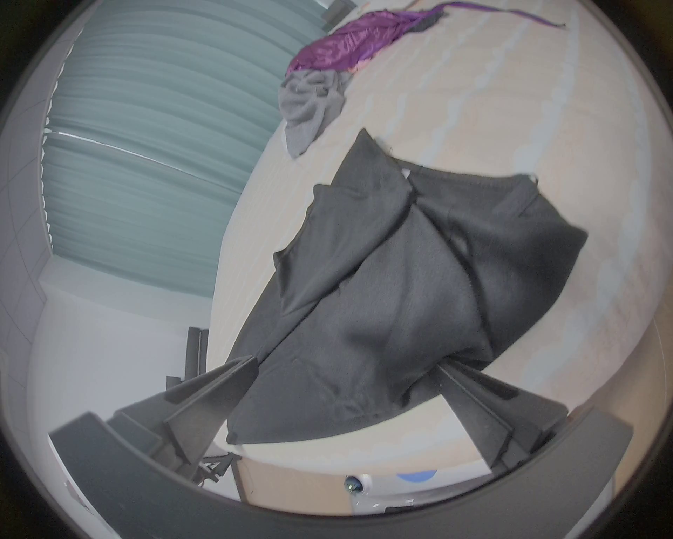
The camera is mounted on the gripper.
From this vantage point, how far off is pixel (269, 315) in centimetres? Digits only. 24.8
From this vantage point, how far off is pixel (410, 312) in centimetres? Digits only. 10.0
From this vantage point, how far off is pixel (218, 157) in centimetres? Digits only. 117.4
From this vantage point, how far off is pixel (184, 189) in centimetres? Digits only. 122.0
From this vantage point, how far off is pixel (381, 187) in centimetres? Digits only. 14.8
From this vantage point, how far off is pixel (233, 425) in centimetres? Digits only. 29.0
Let me know whether pixel (267, 347) is farther from the camera than 50cm. Reply YES or NO. NO.
